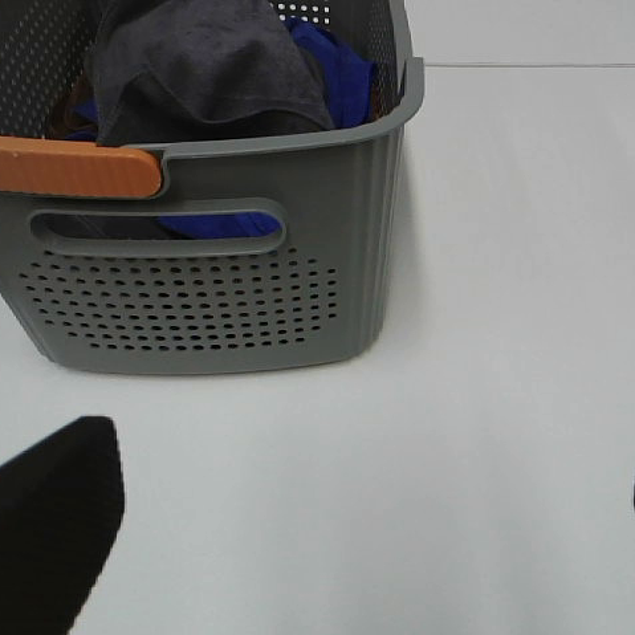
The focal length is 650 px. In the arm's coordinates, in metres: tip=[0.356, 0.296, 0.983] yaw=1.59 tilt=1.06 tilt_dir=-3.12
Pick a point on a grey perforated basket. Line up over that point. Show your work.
Grey perforated basket: at (212, 284)
Where the gripper would land: below the image
Error right in the image ≈ -0.086 m
Error up in the image ≈ 0.176 m
Image right, in the arm's axes = (cos(yaw), sin(yaw)) = (cos(1.59), sin(1.59)) = (-0.019, 1.000)
Image up, in the arm's axes = (-sin(yaw), cos(yaw)) = (-1.000, -0.019)
Move = error right * image right + error up * image up = -0.086 * (-0.019, 1.000) + 0.176 * (-1.000, -0.019) = (-0.174, -0.089) m
New position = tip + move = (0.356, 0.296) + (-0.174, -0.089) = (0.182, 0.207) m
Distance to move = sqrt((-0.174)^2 + (-0.089)^2) = 0.195 m
Lined up to begin with (within 0.02 m)? 0.195 >= 0.02, so no
